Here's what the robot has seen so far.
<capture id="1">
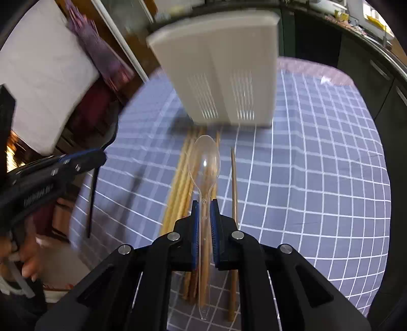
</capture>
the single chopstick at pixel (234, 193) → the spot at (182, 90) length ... 14.2 centimetres
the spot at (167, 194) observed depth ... 21.4 centimetres
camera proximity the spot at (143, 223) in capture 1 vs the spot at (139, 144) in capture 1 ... the spot at (143, 223) in capture 1
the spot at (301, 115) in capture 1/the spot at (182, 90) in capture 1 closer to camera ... the spot at (182, 90) in capture 1
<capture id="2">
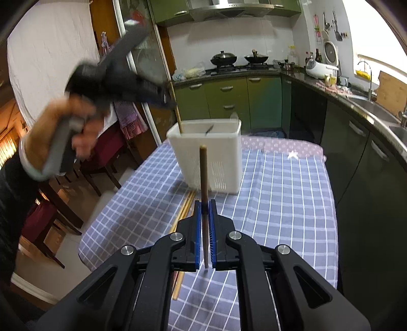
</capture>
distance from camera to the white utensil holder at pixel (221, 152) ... 28.4 centimetres
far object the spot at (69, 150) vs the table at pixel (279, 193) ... the table at pixel (279, 193)
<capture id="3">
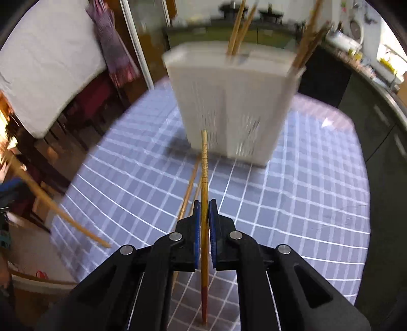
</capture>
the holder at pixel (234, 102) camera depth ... 15.3 centimetres
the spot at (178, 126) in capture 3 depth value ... 30.1 centimetres
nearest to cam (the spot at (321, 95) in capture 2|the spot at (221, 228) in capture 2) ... the spot at (221, 228) in capture 2
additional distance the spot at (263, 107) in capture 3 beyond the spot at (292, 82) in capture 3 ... 3.7 centimetres
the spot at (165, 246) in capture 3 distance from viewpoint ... 7.1 centimetres
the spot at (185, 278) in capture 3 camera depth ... 15.9 centimetres
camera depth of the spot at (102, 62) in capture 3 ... 80.1 centimetres
